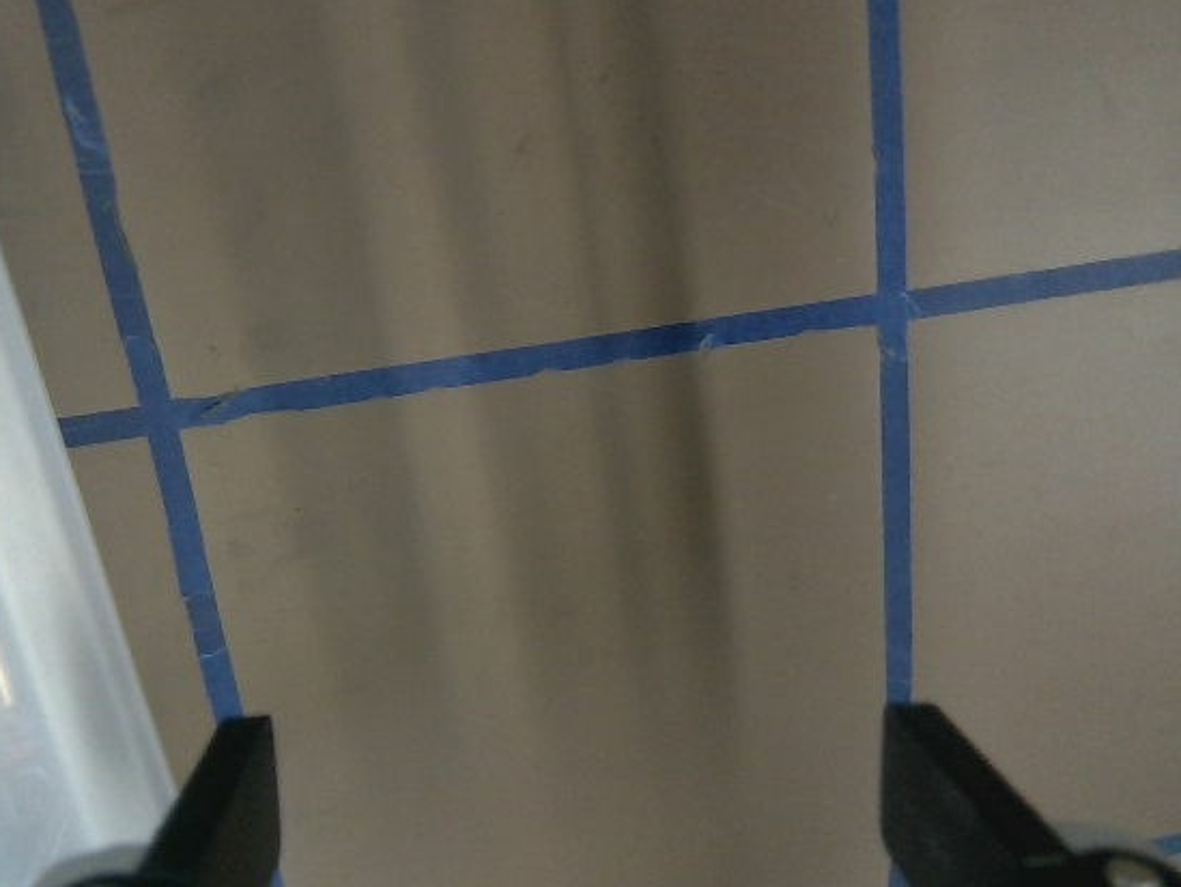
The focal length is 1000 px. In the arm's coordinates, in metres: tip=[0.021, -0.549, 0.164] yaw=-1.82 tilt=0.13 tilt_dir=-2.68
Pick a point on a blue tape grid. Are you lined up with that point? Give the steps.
Blue tape grid: pixel (515, 358)
Spot straight below the gripper: (489, 440)
Offset right in the picture: about 0.009 m
Offset up in the picture: about 0.027 m
Picture right, in the arm's axes = (cos(yaw), sin(yaw)) = (cos(-1.82), sin(-1.82)) = (-0.247, -0.969)
Picture up, in the arm's axes = (-sin(yaw), cos(yaw)) = (0.969, -0.247)
Move = offset right * picture right + offset up * picture up = 0.009 * (-0.247, -0.969) + 0.027 * (0.969, -0.247) = (0.024, -0.015) m
New position = tip + move = (0.021, -0.549) + (0.024, -0.015) = (0.045, -0.564) m
Length of the move = sqrt(0.024^2 + (-0.015)^2) = 0.028 m
Lined up (within 0.02 m)? 0.028 >= 0.02, so no
